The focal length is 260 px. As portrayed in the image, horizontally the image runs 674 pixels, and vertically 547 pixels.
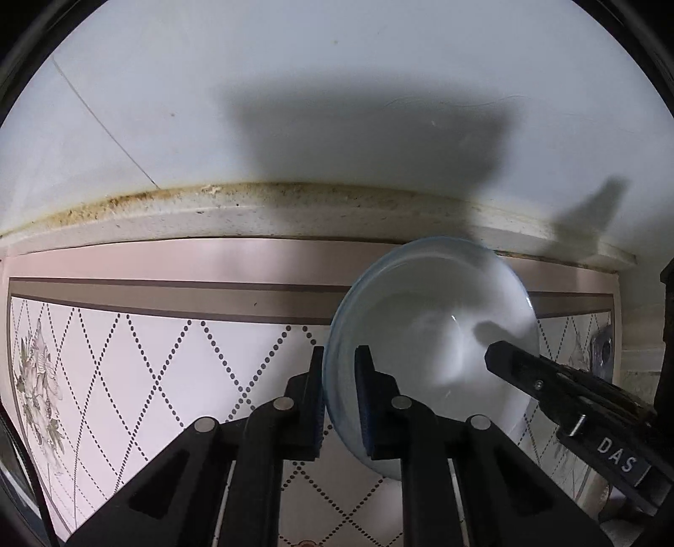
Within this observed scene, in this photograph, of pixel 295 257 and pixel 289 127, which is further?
pixel 295 257

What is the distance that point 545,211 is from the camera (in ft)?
0.47

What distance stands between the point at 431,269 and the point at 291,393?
0.09 meters

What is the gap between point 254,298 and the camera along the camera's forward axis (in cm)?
15.4

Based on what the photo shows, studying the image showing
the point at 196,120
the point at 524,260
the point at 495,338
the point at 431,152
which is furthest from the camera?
the point at 524,260

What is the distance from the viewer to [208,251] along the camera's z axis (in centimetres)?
15.2

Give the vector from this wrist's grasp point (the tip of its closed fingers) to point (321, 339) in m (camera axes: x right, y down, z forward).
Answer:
(-0.010, -0.002, 0.024)

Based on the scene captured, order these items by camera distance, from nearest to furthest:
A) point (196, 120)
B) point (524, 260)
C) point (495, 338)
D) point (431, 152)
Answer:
point (196, 120)
point (431, 152)
point (495, 338)
point (524, 260)

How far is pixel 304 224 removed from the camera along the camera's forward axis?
0.506ft

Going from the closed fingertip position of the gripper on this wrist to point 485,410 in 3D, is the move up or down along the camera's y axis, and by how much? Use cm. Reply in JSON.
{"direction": "down", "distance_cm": 4.2}

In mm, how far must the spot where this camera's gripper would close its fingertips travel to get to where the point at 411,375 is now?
48

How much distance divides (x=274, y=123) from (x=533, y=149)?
127mm

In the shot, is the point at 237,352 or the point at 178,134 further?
the point at 237,352

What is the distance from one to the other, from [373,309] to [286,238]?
7.4 cm

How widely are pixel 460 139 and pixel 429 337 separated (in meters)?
0.11

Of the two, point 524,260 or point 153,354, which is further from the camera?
point 524,260

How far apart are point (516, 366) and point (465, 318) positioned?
4.5 centimetres

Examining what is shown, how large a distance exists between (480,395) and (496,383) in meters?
0.01

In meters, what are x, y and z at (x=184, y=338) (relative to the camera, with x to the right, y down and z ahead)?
(-0.100, 0.035, 0.144)

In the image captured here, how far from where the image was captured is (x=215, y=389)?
0.14 metres

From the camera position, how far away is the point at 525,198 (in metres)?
0.14

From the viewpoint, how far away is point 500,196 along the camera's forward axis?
0.14m

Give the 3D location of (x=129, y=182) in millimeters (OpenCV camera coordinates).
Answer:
(-130, -64, 112)

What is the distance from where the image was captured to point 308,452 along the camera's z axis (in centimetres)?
6.6

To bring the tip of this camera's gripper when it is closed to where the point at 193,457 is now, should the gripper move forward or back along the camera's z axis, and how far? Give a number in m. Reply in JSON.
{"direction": "back", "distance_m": 0.080}

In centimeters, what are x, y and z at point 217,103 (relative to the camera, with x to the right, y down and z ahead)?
(-4.8, -7.2, 7.5)

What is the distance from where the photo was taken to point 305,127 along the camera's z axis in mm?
97
